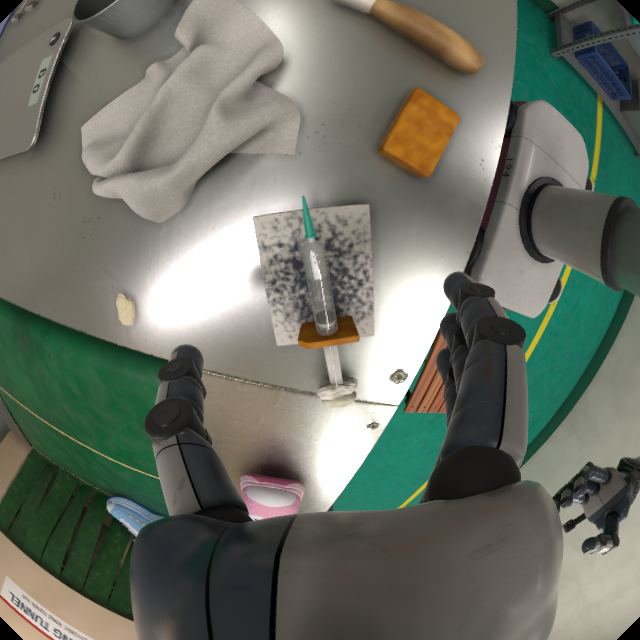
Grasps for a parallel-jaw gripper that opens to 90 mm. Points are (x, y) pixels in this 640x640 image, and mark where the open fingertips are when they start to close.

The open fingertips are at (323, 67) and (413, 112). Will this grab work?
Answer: No

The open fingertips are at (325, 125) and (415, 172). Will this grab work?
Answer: No

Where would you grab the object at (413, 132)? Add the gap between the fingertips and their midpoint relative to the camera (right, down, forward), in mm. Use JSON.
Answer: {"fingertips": [[378, 113], [449, 157]], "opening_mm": 63, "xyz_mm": [70, -135, 150]}

